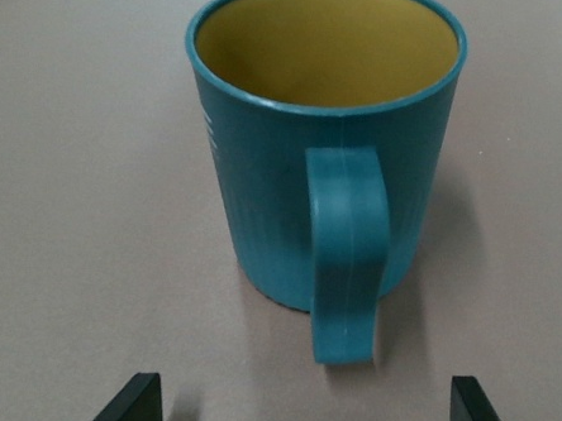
How wide is the handle at (348,250), for grasping purposes? approx. 0.7 inches
